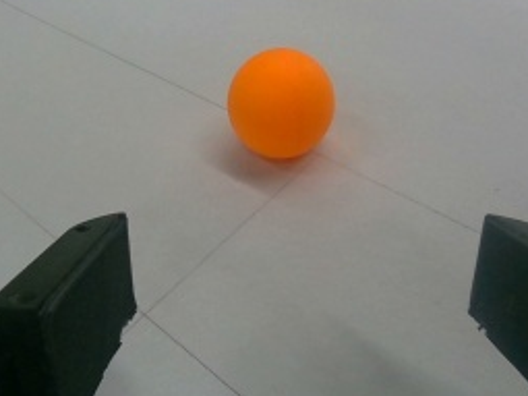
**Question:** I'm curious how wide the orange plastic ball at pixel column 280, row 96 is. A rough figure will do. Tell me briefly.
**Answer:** 4 cm, roughly.

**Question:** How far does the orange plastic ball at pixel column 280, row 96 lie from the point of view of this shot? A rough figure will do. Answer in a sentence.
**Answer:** It's roughly 15 cm from the lens.

